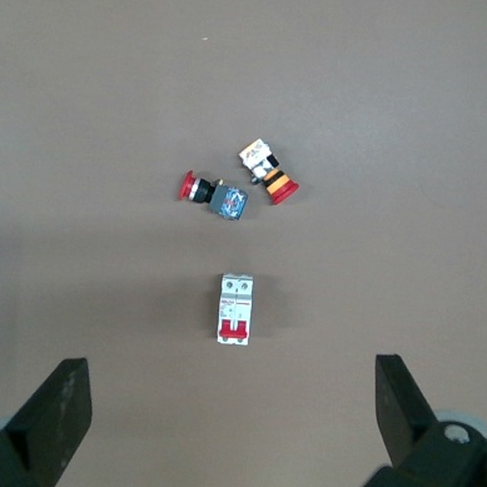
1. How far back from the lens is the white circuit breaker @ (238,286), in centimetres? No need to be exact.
56 centimetres
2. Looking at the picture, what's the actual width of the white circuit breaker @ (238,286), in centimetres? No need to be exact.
4 centimetres
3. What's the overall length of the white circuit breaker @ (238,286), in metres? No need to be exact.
0.08 metres
